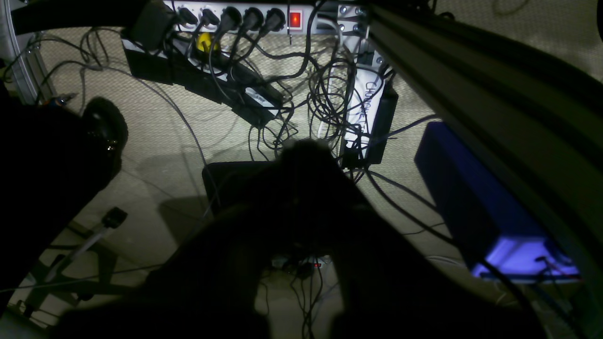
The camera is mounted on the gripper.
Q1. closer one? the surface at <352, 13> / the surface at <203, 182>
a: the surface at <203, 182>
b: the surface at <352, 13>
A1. b

